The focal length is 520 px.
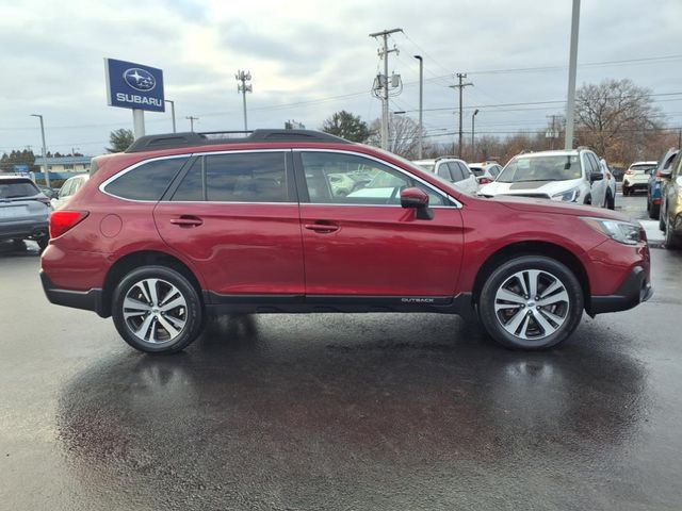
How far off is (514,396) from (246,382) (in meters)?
1.94

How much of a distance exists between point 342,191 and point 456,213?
38.4 inches

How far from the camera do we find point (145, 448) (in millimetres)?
3066

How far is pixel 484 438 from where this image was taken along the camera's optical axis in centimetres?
309

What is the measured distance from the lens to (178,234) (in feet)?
14.4

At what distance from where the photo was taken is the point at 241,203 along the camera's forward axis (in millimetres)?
4426

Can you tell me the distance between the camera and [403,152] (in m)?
75.1

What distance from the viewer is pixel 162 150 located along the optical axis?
15.2 feet

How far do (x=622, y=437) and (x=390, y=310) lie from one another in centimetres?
193

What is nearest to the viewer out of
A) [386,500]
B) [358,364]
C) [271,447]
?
[386,500]

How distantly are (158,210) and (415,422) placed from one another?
8.92 ft

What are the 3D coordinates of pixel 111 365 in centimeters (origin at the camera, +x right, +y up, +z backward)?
(-193, -93, -442)

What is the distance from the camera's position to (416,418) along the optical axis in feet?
11.0

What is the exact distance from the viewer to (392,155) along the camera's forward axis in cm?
456

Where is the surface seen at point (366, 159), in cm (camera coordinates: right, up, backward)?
(21, 82, -446)

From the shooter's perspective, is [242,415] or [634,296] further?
[634,296]

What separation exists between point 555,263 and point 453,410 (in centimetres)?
164

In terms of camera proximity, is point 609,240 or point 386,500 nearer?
point 386,500

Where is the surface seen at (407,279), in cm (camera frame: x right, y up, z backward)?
(55, -20, -433)

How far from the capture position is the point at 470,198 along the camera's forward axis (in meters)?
4.36

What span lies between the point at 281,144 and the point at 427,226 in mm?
1442

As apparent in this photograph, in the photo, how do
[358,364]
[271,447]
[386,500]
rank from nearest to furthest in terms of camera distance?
1. [386,500]
2. [271,447]
3. [358,364]

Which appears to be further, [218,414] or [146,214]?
[146,214]
